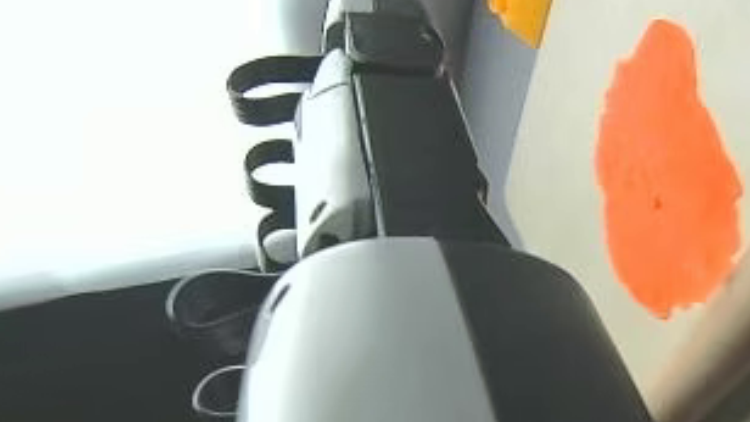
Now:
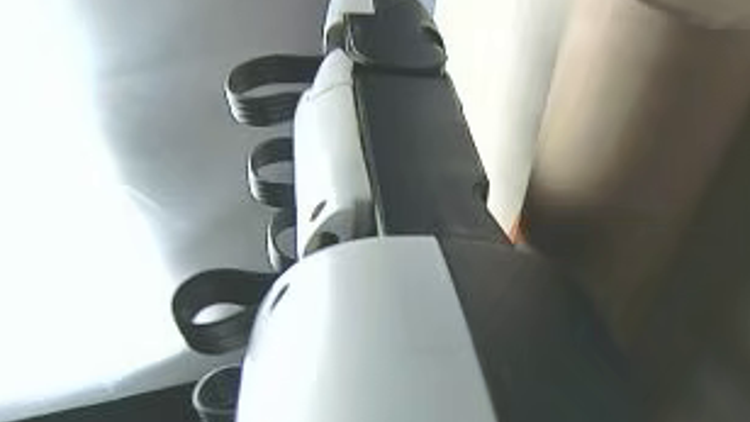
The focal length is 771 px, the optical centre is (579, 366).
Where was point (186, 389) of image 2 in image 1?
hidden
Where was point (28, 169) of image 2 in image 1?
[217, 45]
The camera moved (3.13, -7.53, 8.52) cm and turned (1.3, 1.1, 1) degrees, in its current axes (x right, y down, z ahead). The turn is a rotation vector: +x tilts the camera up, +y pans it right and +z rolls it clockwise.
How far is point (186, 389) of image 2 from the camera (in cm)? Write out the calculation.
Match in image 1: hidden, so can't triangulate
Estimated depth ≈ 49.9 cm
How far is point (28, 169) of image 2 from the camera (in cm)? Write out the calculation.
Match in image 1: (217, 45)
Lens distortion: too large to triangulate
Estimated depth ≈ 32.1 cm
